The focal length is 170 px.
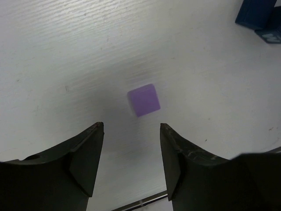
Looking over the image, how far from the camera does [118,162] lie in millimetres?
238

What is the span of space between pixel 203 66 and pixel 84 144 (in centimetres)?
17.1

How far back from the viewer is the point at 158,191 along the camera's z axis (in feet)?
0.90

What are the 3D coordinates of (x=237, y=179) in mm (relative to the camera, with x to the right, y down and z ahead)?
(23, 16, 39)

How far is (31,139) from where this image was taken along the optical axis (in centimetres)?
20.3

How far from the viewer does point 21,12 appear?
0.16 m

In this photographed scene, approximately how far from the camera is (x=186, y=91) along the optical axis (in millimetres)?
216

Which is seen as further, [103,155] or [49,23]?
[103,155]

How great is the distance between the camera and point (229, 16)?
0.629 feet

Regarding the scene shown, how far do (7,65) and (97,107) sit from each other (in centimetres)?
9.9

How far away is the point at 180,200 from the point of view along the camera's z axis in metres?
0.08

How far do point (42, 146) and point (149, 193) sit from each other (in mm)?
173

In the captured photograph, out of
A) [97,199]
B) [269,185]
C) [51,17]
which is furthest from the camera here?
[97,199]

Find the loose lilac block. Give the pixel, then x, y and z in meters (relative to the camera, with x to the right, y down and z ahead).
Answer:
(143, 100), at (0.008, -0.008, 0.200)

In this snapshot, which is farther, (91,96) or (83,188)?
(91,96)

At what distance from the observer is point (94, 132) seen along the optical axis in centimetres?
11.8

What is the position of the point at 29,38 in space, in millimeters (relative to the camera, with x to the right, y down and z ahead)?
(-104, -66, 166)

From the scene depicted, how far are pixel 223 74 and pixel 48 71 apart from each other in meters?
0.20
